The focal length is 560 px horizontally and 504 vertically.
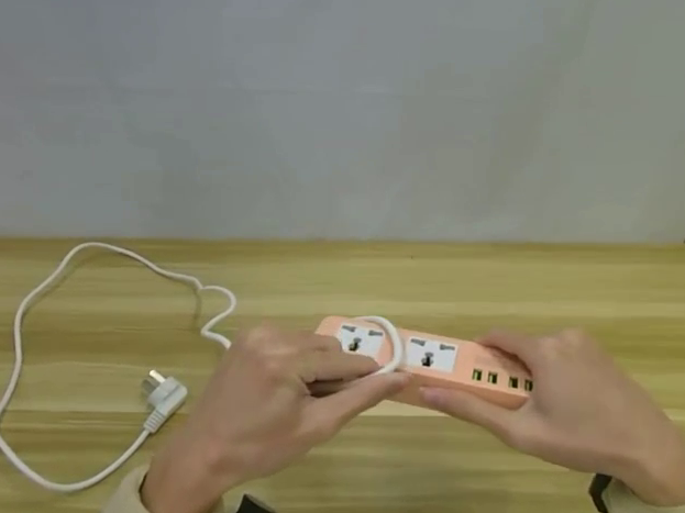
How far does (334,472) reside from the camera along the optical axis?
20.45 inches

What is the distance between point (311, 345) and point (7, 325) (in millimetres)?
520

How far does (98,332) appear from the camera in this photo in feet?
2.082

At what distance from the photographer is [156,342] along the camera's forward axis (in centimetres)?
63.0

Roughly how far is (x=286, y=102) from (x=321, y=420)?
47.5cm

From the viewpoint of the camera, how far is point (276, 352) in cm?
29.3

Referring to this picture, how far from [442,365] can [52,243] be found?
2.071 ft

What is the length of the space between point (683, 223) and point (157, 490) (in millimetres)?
765

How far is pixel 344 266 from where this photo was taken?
731 mm

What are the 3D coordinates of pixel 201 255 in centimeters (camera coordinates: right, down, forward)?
(-18.9, -0.2, 73.5)

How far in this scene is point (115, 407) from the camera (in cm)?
55.7

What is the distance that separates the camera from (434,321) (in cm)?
65.7

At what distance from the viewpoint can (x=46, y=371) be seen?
0.587m

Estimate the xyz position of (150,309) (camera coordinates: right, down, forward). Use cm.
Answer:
(-23.4, 7.1, 66.5)

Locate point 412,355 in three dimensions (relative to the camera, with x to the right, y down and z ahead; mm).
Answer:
(46, 72, 372)

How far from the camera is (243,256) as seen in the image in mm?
732
